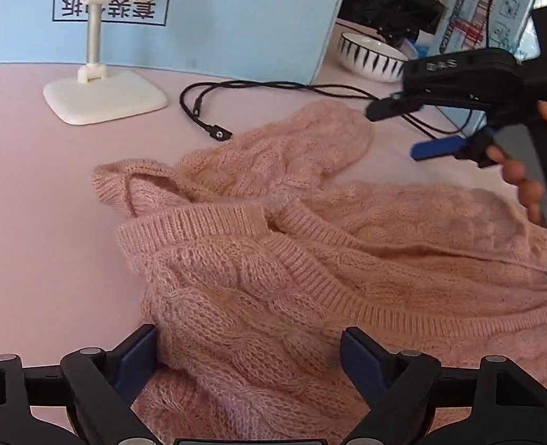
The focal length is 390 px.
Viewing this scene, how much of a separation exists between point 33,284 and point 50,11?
32.1 centimetres

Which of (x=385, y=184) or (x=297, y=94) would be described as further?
(x=297, y=94)

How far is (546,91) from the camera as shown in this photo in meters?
0.192

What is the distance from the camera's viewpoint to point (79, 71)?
0.310m

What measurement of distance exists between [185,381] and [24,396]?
2.87 inches

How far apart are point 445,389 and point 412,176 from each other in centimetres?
28.0

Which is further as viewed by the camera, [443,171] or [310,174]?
[443,171]

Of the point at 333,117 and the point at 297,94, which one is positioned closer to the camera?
the point at 333,117

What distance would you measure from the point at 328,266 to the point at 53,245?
0.472 ft

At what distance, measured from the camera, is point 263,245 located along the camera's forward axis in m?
0.174

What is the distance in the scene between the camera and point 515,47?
1.253ft

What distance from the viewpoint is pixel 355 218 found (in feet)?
0.777

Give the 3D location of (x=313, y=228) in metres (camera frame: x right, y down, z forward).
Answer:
(0.022, 0.003, 0.212)

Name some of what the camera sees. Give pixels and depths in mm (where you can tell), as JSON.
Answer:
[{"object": "white stand", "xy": [102, 98], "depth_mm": 299}, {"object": "pink cable-knit sweater", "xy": [303, 254]}]

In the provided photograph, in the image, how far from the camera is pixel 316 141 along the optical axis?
31.3cm

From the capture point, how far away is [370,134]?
1.223 feet

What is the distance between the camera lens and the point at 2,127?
249mm

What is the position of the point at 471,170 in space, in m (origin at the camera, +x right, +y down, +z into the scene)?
(0.223, -0.059, 0.395)
